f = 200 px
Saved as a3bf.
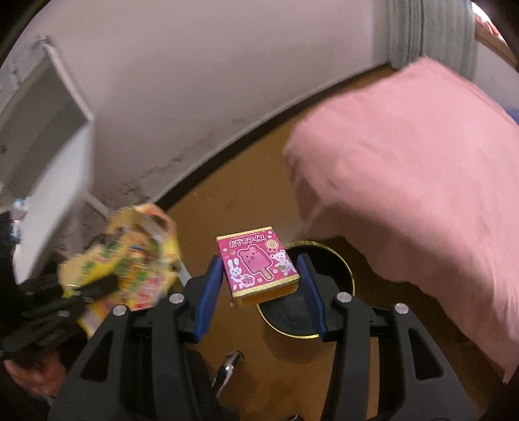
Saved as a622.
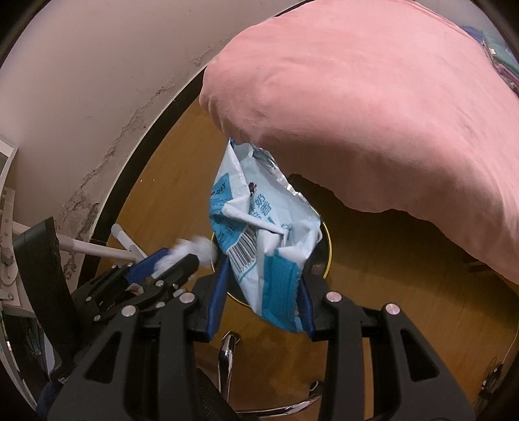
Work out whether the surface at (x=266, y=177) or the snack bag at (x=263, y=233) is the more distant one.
surface at (x=266, y=177)

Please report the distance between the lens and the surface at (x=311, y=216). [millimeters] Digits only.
90

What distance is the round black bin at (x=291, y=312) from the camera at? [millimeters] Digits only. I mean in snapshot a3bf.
583

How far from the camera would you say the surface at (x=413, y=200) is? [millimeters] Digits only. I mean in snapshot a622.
280

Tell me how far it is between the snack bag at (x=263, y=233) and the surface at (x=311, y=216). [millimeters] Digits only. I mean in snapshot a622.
24

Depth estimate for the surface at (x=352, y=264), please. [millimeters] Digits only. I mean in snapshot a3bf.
665

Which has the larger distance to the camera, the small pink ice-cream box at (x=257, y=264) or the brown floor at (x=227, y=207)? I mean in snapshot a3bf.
brown floor

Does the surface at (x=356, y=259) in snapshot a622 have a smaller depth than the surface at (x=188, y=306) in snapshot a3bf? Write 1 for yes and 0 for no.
0

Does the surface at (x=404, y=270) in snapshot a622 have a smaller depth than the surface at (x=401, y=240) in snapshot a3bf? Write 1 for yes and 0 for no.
0

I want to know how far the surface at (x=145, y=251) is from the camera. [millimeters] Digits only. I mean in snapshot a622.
713

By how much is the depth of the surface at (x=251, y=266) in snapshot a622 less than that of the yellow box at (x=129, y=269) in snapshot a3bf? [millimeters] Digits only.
64

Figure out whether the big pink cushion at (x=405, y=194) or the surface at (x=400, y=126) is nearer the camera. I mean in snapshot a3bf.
big pink cushion at (x=405, y=194)

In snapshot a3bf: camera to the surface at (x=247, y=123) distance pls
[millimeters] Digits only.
1010

